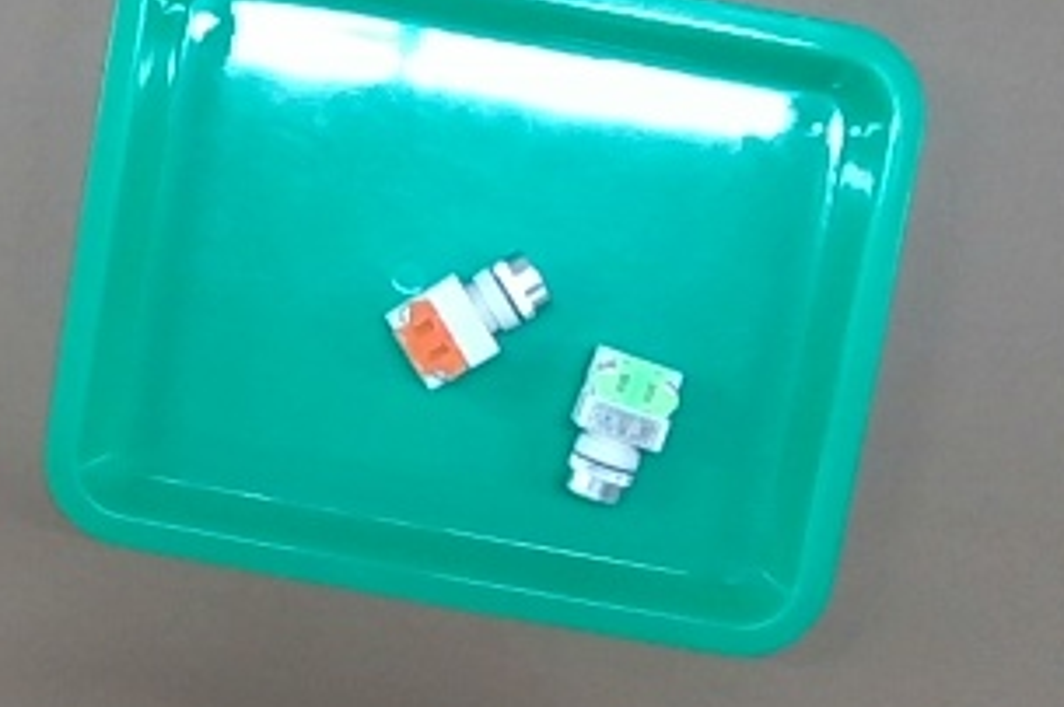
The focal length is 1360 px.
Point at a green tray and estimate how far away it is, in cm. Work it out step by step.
Location: (341, 120)
Endpoints: (86, 216), (875, 355)
Size in pixels = sqrt((875 - 86)**2 + (355 - 216)**2) = 801 px
True size ~ 32.9 cm
Distance = focal length * true size / size in pixels = 1360 * 32.9 / 801 = 55.9 cm
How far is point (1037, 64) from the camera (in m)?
0.573
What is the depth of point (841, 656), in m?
0.591
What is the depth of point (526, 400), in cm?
58.7
